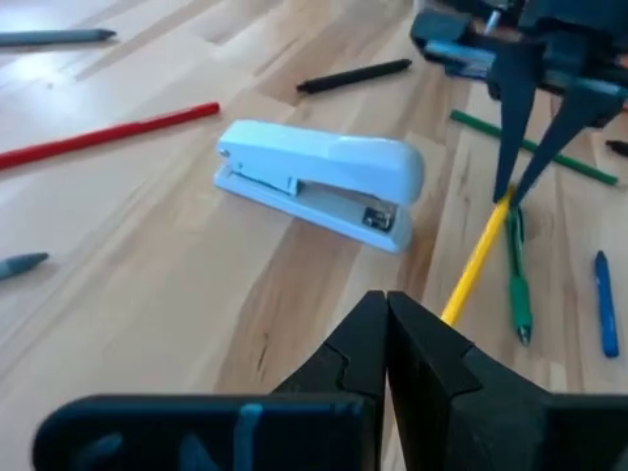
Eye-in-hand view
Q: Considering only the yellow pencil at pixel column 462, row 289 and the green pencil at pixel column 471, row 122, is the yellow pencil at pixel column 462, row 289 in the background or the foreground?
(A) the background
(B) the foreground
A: B
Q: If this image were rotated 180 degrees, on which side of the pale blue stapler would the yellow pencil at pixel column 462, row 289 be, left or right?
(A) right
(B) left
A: B
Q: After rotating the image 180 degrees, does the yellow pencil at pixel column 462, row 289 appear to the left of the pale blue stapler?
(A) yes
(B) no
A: A
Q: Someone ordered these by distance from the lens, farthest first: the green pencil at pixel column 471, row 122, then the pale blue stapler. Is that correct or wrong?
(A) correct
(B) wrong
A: A
